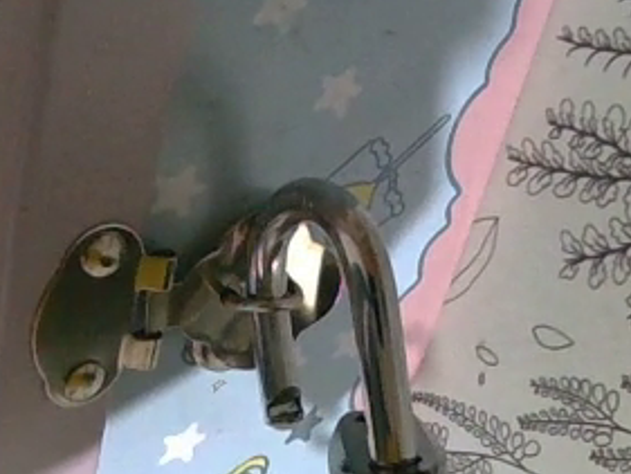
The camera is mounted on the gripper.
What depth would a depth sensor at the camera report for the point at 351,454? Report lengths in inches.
3.8
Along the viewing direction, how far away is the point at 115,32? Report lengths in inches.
3.1
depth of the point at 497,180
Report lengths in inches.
5.3
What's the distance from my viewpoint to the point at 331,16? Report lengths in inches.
3.8
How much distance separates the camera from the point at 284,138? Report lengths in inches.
4.0
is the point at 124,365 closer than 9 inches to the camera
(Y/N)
Y.
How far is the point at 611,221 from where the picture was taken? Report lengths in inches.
4.7
